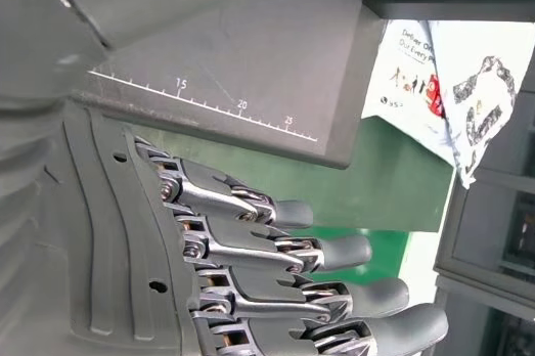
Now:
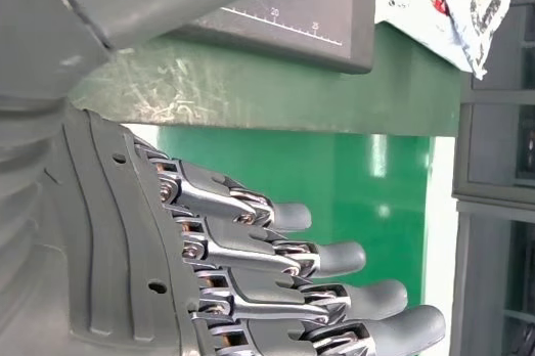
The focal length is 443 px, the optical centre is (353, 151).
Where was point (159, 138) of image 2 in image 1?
hidden
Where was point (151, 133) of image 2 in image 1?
hidden
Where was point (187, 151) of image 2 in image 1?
hidden
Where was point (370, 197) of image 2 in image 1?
hidden
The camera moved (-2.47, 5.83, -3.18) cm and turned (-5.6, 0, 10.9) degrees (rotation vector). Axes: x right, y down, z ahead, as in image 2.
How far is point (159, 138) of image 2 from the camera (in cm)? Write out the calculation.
Same point in image 1: hidden, so can't triangulate
Estimated depth ≈ 31.5 cm
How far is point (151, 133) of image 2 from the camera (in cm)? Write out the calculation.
Same point in image 1: hidden, so can't triangulate
Estimated depth ≈ 30.8 cm
